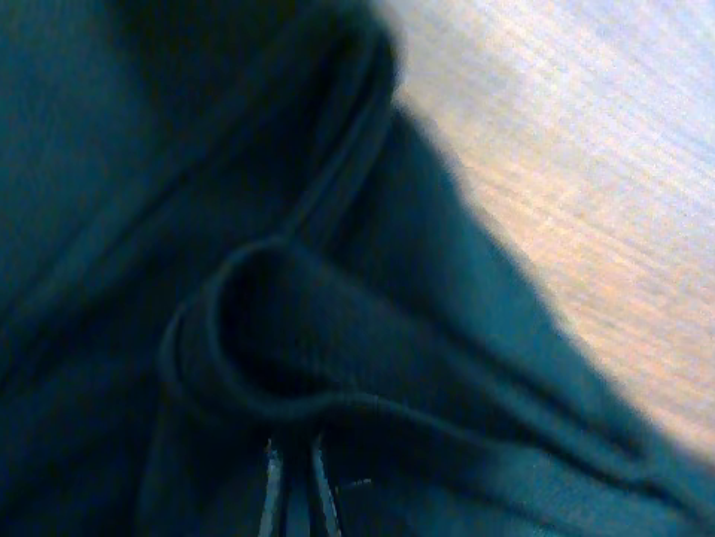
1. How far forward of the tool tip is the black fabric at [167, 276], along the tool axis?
Looks like 0.033 metres.
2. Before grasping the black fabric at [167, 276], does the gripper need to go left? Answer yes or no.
Yes
